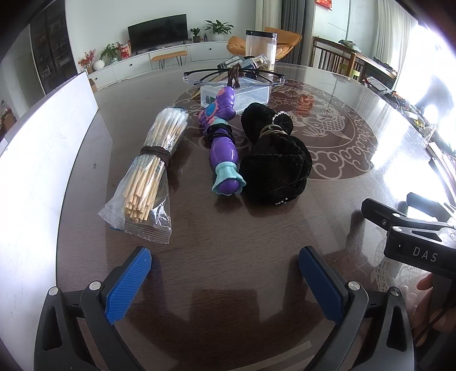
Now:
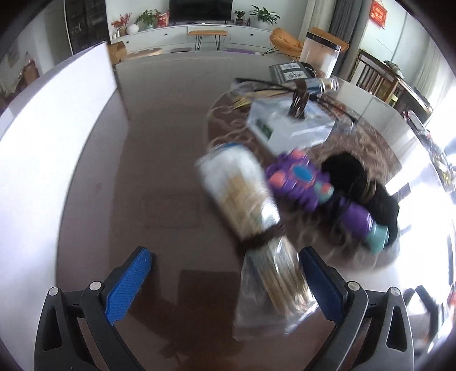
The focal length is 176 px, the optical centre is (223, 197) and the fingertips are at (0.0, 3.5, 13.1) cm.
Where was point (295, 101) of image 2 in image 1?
[229, 76]
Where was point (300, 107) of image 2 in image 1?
[234, 79]
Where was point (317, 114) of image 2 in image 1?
[252, 83]
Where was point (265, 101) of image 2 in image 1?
[210, 84]
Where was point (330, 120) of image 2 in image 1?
[264, 84]
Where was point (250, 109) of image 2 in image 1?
[201, 92]
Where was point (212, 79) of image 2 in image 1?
[173, 86]
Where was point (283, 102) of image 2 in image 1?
[224, 82]
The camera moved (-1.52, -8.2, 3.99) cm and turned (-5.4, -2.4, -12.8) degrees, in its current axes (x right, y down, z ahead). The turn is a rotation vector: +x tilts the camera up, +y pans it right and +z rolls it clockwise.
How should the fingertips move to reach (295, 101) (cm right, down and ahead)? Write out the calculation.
In image 1: (229, 76)
Lens distortion: too large to triangulate
Estimated depth: about 14.3 cm
Right of the camera: about 7.0 cm
Down from the camera: about -9.4 cm
From the fingertips = (right, down, depth) - fingertips = (7.0, -9.4, 14.3) - (0.0, 3.5, 13.1) = (7.0, -12.9, 1.2) cm
Between the fingers? no
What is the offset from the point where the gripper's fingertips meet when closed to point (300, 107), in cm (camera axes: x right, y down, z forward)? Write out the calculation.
In image 1: (234, 79)
Lens distortion: too large to triangulate
Estimated depth: about 14.3 cm
Right of the camera: about 7.5 cm
Down from the camera: about -8.8 cm
From the fingertips = (right, down, depth) - fingertips = (7.5, -8.8, 14.3) - (0.0, 3.5, 13.1) = (7.5, -12.3, 1.2) cm
Between the fingers? no
